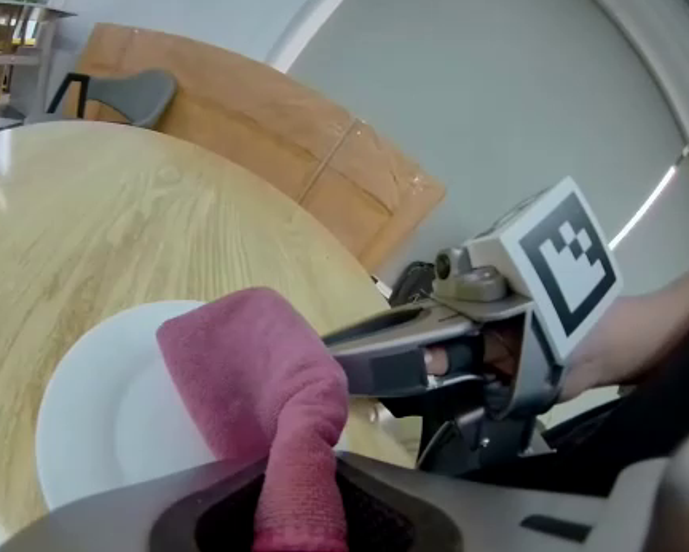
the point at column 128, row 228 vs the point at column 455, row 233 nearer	The point at column 128, row 228.
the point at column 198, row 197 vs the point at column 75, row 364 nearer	The point at column 75, row 364.
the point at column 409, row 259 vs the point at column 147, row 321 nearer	The point at column 147, row 321.
